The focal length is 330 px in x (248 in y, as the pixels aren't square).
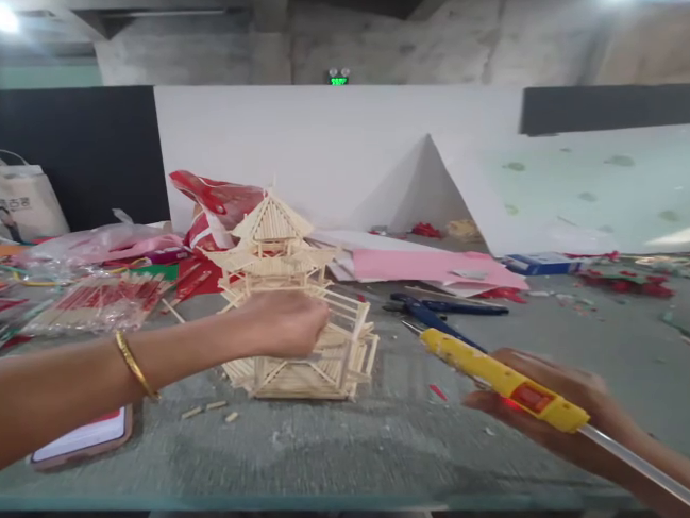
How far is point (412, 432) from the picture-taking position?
1.117 ft

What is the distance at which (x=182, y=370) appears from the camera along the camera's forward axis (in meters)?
0.183

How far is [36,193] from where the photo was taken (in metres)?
0.837

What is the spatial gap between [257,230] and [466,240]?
29.55 inches

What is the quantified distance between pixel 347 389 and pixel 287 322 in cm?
18.5

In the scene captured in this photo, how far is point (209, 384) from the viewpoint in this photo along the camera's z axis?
0.370 metres

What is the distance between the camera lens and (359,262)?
2.431 ft

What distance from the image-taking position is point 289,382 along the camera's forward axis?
37.5 centimetres

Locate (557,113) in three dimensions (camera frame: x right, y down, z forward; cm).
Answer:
(64.3, -60.3, 118.1)

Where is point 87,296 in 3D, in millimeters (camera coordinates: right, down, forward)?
(-446, 89, 511)

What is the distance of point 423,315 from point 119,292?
52.2 cm

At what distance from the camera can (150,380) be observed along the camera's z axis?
0.175 metres

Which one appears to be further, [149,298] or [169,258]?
[169,258]

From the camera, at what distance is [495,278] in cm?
68.5

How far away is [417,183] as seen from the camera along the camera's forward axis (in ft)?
3.715

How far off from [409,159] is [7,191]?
3.967 feet

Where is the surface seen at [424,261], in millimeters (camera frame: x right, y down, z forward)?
(162, 6, 763)

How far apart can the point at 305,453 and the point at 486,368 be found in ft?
0.612

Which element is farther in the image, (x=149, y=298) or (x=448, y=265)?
(x=448, y=265)

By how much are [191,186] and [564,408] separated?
0.760m
